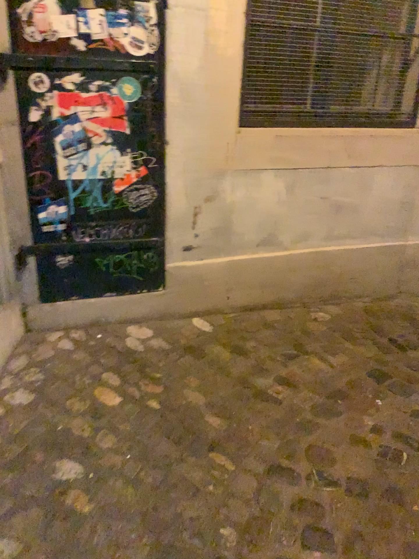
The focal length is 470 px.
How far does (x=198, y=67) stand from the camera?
195 centimetres

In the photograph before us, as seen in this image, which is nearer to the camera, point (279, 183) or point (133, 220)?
point (133, 220)

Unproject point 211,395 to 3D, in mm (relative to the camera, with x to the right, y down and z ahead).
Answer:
(12, 489, 1869)

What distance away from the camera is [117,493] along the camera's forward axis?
1426 mm

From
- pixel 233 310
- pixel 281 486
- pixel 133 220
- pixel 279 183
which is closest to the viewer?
pixel 281 486

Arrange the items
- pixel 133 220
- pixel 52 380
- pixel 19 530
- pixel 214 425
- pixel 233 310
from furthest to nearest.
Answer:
pixel 233 310
pixel 133 220
pixel 52 380
pixel 214 425
pixel 19 530

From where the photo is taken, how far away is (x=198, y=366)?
2023 millimetres

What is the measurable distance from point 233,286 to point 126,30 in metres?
1.25

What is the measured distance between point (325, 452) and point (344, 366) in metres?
0.57

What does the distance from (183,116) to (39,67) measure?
23.3 inches

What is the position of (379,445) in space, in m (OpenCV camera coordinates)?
(0.60, 0.61, 1.64)

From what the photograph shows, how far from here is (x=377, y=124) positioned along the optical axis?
2.46 m

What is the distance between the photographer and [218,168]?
7.05ft

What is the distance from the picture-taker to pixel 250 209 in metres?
2.29

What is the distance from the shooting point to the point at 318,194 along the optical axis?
2.40m

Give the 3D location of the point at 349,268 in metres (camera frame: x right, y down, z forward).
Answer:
(0.79, -0.03, 2.63)

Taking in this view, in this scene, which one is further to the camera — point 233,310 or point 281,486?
point 233,310

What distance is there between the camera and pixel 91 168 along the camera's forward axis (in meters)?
1.95

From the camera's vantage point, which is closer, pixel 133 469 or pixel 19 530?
pixel 19 530

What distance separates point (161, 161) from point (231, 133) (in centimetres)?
35

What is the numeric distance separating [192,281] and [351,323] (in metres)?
0.88

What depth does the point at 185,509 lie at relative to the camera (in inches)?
55.1

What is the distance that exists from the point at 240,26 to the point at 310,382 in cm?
155
